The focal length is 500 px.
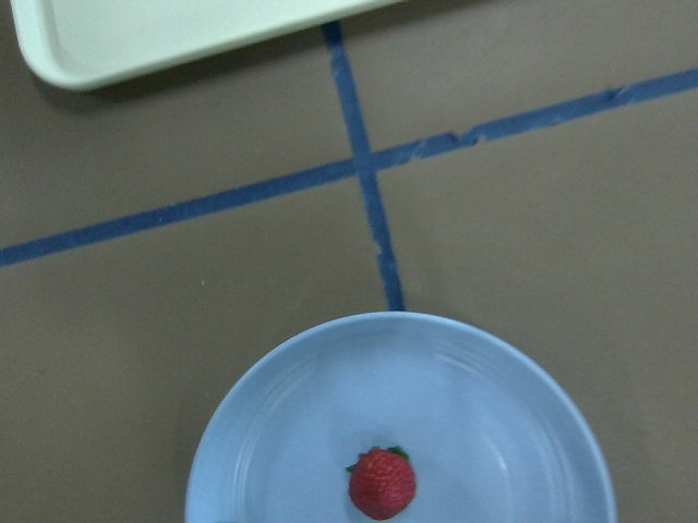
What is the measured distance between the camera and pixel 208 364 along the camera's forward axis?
299 mm

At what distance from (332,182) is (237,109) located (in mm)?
73

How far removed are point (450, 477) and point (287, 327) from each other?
0.124m

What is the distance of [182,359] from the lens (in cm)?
30.0

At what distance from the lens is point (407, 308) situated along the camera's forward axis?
292 millimetres

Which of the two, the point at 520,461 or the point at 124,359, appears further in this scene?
the point at 124,359

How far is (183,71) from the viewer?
0.306m

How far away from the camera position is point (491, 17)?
0.966 feet

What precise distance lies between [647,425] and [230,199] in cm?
26.9

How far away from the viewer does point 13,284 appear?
30.9cm

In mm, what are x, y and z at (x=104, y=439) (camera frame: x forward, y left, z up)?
(301, 147, -108)

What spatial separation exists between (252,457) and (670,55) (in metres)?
0.330

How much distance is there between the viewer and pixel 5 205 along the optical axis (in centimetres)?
31.1

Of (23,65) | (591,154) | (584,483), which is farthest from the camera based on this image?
(23,65)

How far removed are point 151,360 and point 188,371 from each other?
24 mm

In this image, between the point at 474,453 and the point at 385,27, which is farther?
the point at 385,27

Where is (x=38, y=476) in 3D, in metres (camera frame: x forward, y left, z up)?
(0.303, 0.188, -0.131)

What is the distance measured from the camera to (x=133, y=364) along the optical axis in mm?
302

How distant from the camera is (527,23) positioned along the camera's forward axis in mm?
293

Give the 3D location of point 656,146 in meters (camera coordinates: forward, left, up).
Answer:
(0.284, -0.173, 0.064)

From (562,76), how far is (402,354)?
18.4 centimetres

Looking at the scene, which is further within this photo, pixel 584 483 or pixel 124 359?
pixel 124 359

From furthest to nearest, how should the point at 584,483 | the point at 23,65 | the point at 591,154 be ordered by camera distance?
the point at 23,65
the point at 591,154
the point at 584,483
